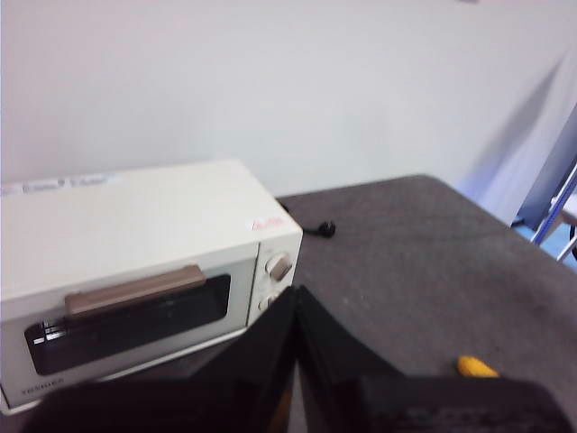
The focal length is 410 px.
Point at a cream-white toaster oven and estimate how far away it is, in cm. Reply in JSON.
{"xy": [135, 268], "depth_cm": 43.1}
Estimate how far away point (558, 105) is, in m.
1.38
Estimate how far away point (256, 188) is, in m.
0.60
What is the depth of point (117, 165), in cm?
75.2
